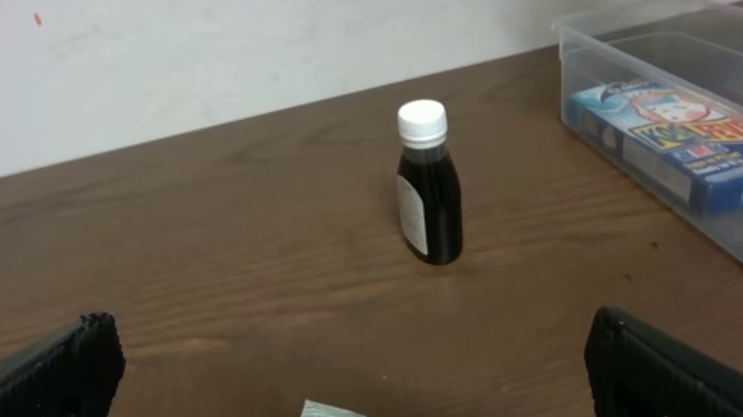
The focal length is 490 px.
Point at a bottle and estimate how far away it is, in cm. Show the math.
Location: (431, 208)
Edges: (397, 184), (458, 181)
Apparent size = √((458 - 397)² + (184 - 181)²) = 61 px
Actual size ≈ 3.9 cm
Distance = focal length · actual size / apparent size = 490 · 3.9 / 61 = 31.3 cm
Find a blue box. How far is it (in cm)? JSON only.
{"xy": [707, 153], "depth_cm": 31.6}
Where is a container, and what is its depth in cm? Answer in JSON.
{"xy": [680, 52], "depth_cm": 44.3}
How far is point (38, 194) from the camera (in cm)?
53.7
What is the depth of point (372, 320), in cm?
31.4
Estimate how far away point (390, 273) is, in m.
0.347
